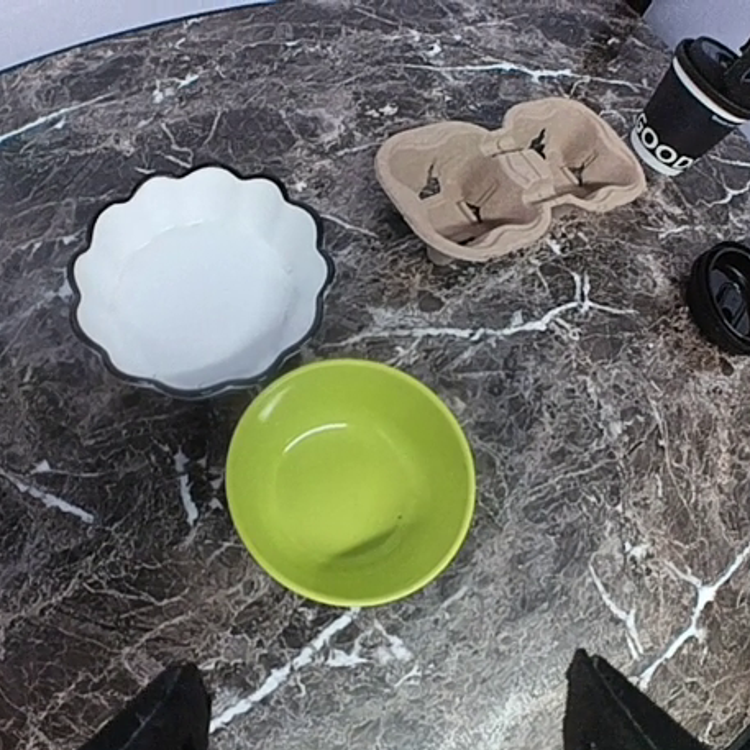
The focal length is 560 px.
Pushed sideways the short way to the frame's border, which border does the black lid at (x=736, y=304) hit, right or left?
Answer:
right
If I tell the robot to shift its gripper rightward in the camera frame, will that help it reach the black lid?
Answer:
yes
